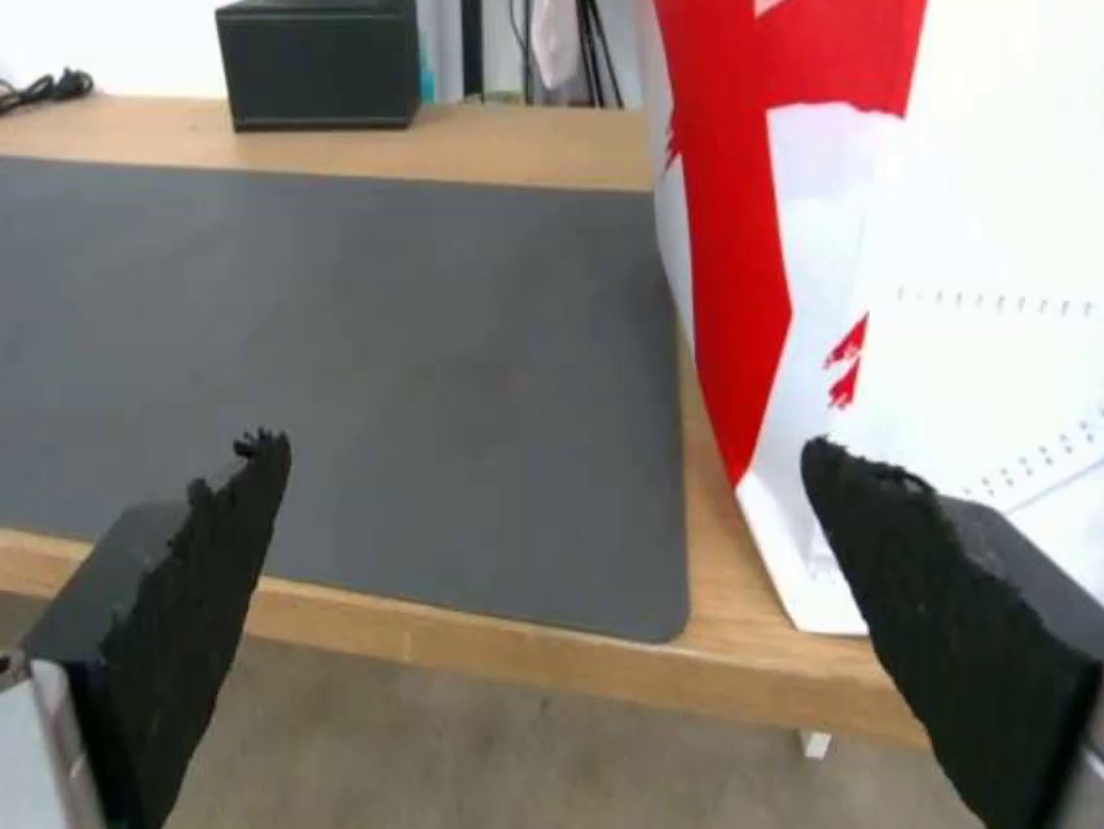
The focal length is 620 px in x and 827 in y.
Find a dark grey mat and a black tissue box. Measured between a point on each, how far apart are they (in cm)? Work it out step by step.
Dark grey mat: at (264, 314), depth ≈ 41.4 cm
Black tissue box: at (319, 61), depth ≈ 68.6 cm
Offset in the image plane ≈ 26.3 cm
Depth offset = 68.6 − 41.4 = 27.2 cm
Total distance = √(offset in the image plane² + depth offset²) = √(26.3² + 27.2²) = 37.8 cm
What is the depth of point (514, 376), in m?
0.364
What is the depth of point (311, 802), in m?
1.008
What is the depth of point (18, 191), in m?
0.581
